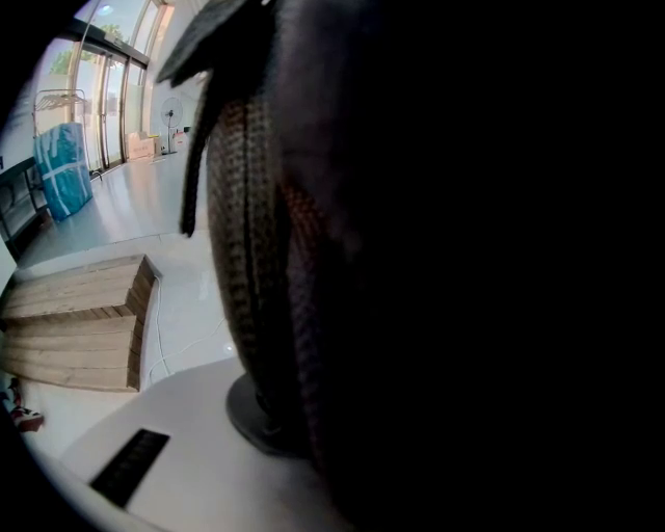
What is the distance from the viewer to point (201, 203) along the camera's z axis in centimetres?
87.4

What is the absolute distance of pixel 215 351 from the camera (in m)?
0.555

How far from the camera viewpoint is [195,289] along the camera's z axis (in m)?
0.723

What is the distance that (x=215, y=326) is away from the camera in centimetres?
63.1

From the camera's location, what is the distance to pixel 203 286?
0.754 m

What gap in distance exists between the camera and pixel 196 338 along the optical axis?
55.7 centimetres

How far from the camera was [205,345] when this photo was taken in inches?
21.68

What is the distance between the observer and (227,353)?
0.569 metres
